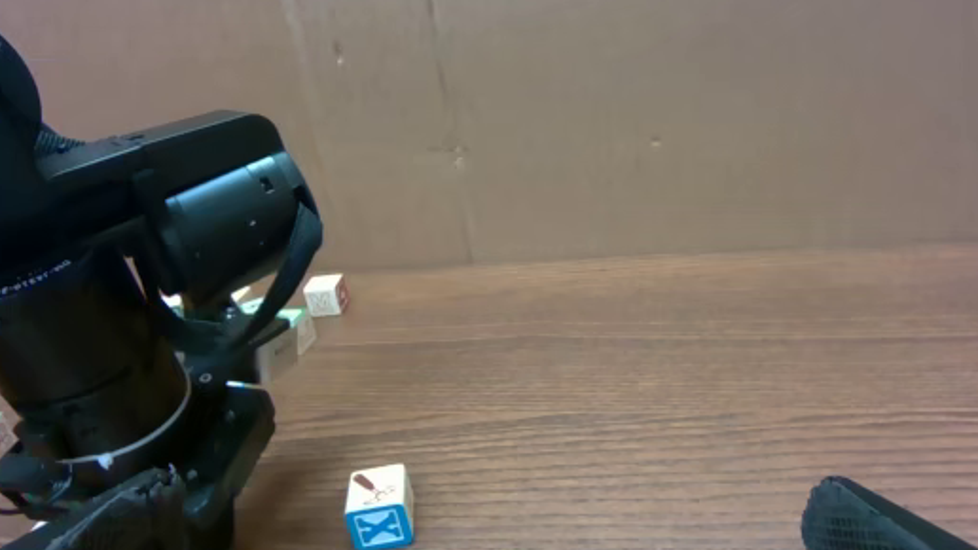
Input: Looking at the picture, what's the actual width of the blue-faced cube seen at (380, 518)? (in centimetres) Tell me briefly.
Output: The blue-faced cube seen at (380, 518) is roughly 3.4 centimetres across.
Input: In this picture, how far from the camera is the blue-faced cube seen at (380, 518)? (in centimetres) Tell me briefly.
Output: In this image, the depth of the blue-faced cube seen at (380, 518) is roughly 31.5 centimetres.
